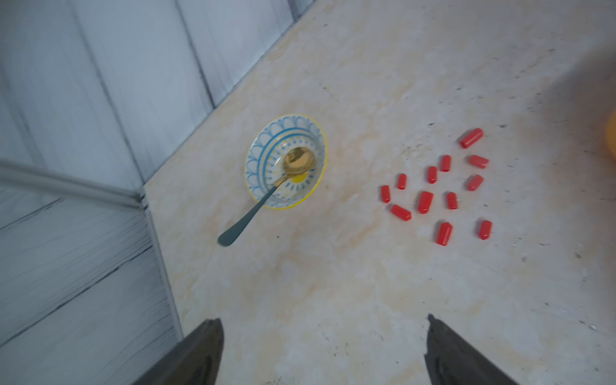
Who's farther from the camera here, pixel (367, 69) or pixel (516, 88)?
pixel (367, 69)

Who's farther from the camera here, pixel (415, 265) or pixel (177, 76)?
pixel (177, 76)

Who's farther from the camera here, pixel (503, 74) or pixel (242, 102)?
pixel (242, 102)

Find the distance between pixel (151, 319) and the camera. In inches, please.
15.4

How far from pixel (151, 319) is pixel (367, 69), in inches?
21.3

